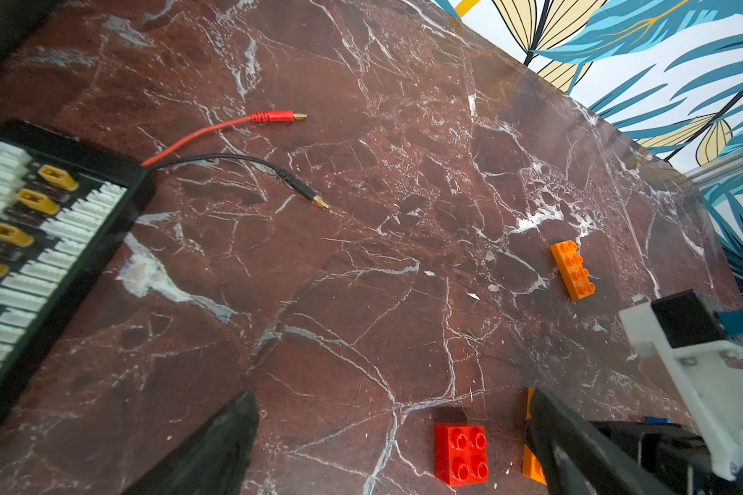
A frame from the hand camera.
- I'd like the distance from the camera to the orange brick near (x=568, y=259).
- Roughly 32.8 centimeters.
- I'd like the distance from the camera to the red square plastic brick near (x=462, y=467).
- Roughly 18.9 centimeters.
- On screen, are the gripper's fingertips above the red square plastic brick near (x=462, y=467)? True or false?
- True.
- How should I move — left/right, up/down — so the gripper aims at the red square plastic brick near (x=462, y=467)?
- Jog 4.7 centimeters right and 12.4 centimeters down.
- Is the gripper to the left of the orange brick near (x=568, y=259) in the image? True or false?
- true
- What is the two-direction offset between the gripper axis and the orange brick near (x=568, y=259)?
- Move the gripper 20.6 centimeters right and 7.7 centimeters down.
